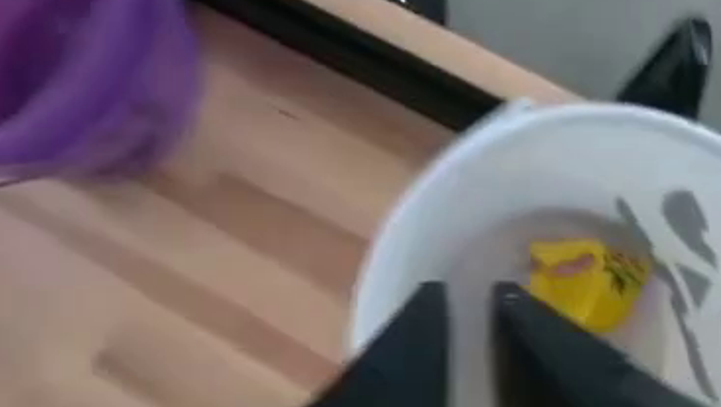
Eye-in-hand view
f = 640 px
Camera-wise, point (690, 341) or point (28, 266), which is closer? Format: JSON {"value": "point (690, 341)"}
Checking: how far is point (676, 170) from my camera right now? [mm] No need to be exact. Format: JSON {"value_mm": 199}
What's the camera depth reading for point (360, 341)? [mm] No need to be exact. Format: JSON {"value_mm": 190}
From where this photo was taken, how far away is point (311, 50)? [mm] No need to be exact. Format: JSON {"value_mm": 312}
